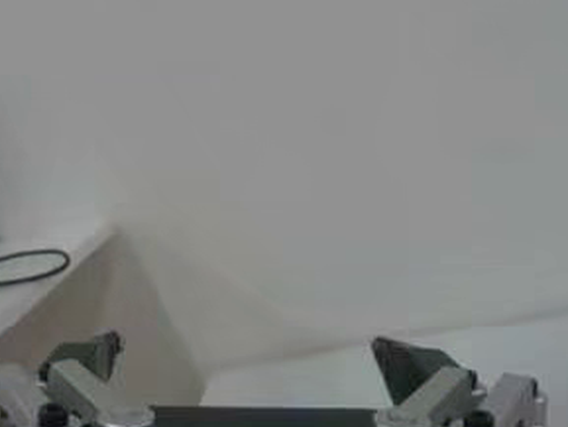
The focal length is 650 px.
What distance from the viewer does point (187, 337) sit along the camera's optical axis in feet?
2.440

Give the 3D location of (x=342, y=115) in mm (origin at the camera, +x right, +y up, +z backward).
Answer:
(58, 100, -660)

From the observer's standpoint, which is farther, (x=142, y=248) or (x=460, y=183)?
(x=142, y=248)

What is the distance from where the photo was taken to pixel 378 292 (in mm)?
702

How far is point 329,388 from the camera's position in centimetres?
65.5

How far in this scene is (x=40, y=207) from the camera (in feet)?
2.373

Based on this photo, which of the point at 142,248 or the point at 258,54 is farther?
the point at 142,248

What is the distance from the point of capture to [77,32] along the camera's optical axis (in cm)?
66.7

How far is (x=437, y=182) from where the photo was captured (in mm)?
666

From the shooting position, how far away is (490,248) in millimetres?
677

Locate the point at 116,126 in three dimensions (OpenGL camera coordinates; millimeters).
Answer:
(-183, 94, -689)

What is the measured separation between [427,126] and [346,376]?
263mm

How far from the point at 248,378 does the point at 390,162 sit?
0.916 ft

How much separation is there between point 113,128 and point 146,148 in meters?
0.043

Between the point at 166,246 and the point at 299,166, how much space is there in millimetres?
176

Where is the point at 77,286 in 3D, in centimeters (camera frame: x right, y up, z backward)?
(-24.3, -8.5, -74.3)

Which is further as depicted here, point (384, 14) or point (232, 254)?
point (232, 254)

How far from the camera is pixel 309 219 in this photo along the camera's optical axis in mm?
692

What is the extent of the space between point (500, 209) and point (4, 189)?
21.31 inches

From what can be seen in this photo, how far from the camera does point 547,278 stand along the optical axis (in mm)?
677

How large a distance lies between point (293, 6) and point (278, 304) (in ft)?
1.034
